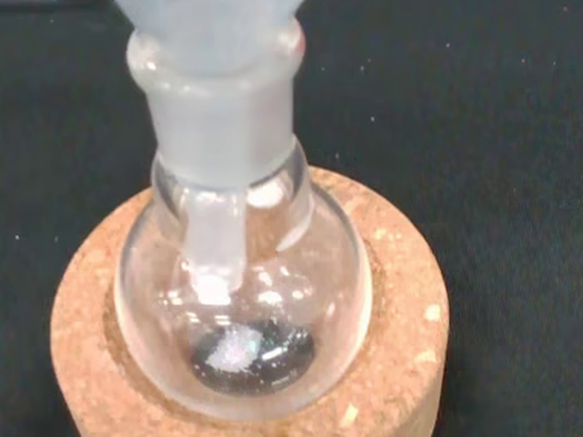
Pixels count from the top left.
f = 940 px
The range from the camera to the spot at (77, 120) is 265 millimetres.
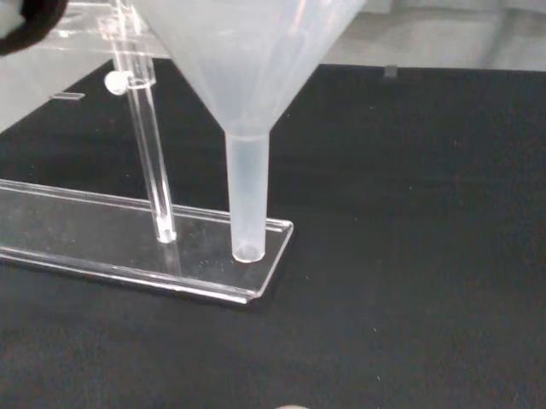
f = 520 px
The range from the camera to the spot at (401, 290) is 379 millimetres.
